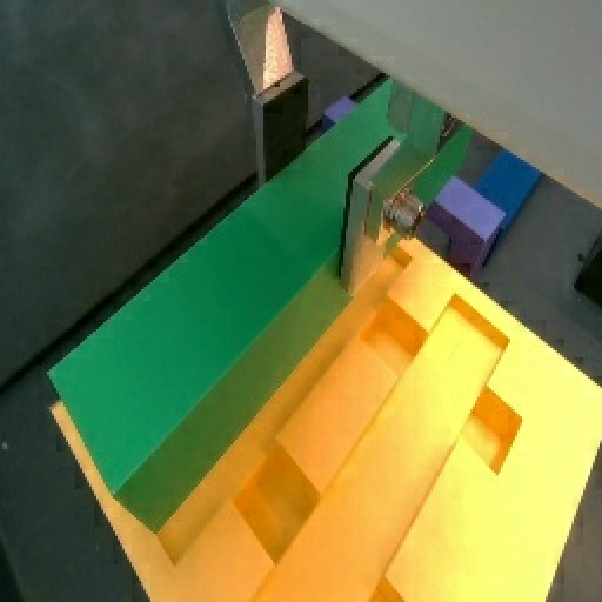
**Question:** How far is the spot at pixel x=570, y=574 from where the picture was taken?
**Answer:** 8.5 inches.

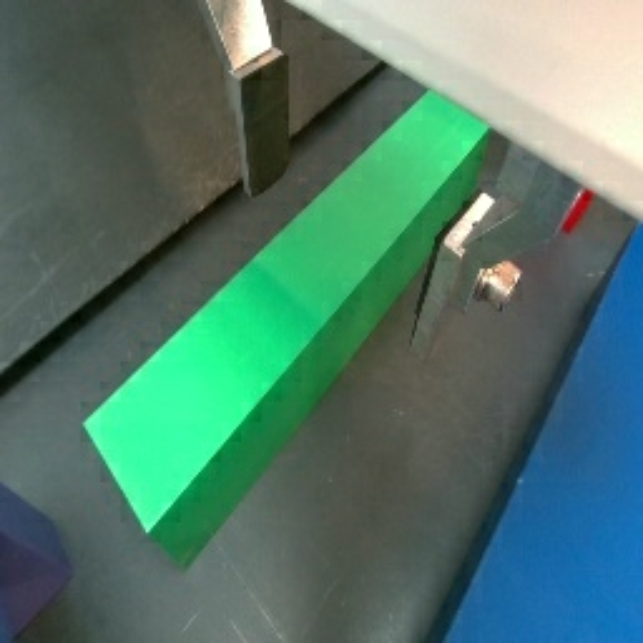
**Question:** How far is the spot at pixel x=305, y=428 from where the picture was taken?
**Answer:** 6.3 inches.

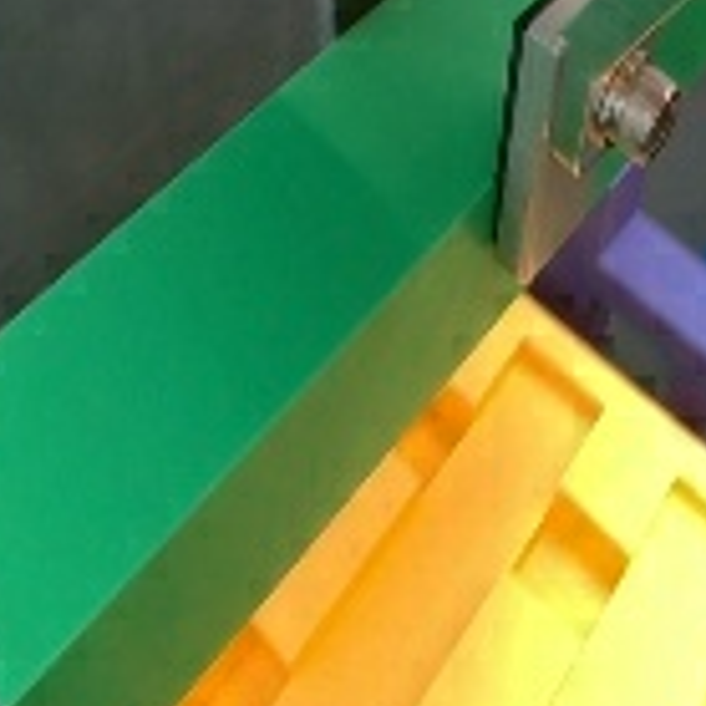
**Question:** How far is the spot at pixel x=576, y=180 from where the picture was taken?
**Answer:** 5.7 inches.

